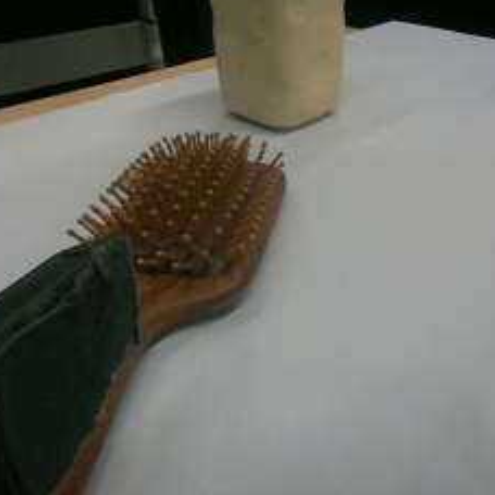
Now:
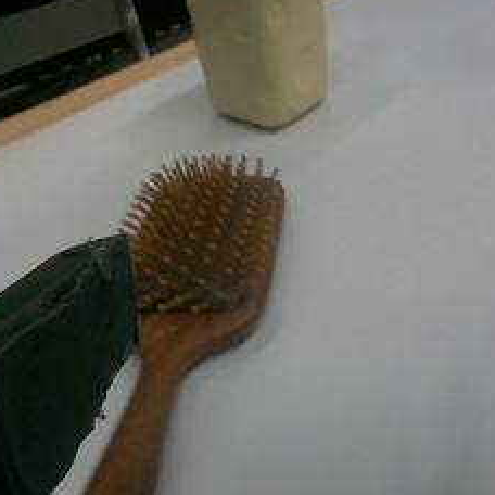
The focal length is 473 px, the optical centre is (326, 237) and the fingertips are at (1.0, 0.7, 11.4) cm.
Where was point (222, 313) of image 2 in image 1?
[204, 278]
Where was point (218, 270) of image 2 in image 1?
[206, 230]
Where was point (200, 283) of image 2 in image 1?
[185, 240]
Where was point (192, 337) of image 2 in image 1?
[168, 298]
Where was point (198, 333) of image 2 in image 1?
[176, 295]
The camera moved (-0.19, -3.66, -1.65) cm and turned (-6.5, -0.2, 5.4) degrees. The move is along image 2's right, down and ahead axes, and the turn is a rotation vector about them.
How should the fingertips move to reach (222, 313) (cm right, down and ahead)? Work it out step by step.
Match in image 1: (204, 278)
Lens distortion: small
Corrected for the turn = (204, 278) rotated by (6.5, 0.2, -5.4) degrees = (208, 235)
Disparity in y = 235 - 313 = -78 px
Pixels from centre = 235 - 237 = -2 px
Depth = (focal length * move down - pixels from centre * move ahead) / disparity = (473 * (-3.66) - (-2) * (-1.65)) / (-78) = (-1731.18 - 3.3) / (-78) = -1734.48 / (-78) = 22.2 cm
Right of the camera = (x - centre x) * depth / focal length = (222 - 326) * 22.2 / 473 = -4.9 cm
Down from the camera = (y - centre y) * depth / focal length = (313 - 237) * 22.2 / 473 = 3.6 cm
From the fingertips = (right, down, depth) - fingertips = (-4.9, 3.6, 22.2) - (1.0, 0.7, 11.4) = (-5.9, 2.9, 10.8) cm
Between the fingers? no
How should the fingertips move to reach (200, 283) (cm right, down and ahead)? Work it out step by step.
Match in image 1: (185, 240)
Lens distortion: small
Corrected for the turn = (185, 240) rotated by (6.5, 0.2, -5.4) degrees = (185, 200)
Disparity in y = 200 - 283 = -83 px
Pixels from centre = 200 - 237 = -37 px
Depth = (focal length * move down - pixels from centre * move ahead) / disparity = (473 * (-3.66) - (-37) * (-1.65)) / (-83) = (-1731.18 - 61.05) / (-83) = -1792.23 / (-83) = 21.6 cm
Right of the camera = (x - centre x) * depth / focal length = (200 - 326) * 21.6 / 473 = -5.8 cm
Down from the camera = (y - centre y) * depth / focal length = (283 - 237) * 21.6 / 473 = 2.1 cm
From the fingertips = (right, down, depth) - fingertips = (-5.8, 2.1, 21.6) - (1.0, 0.7, 11.4) = (-6.8, 1.4, 10.2) cm
Between the fingers? no
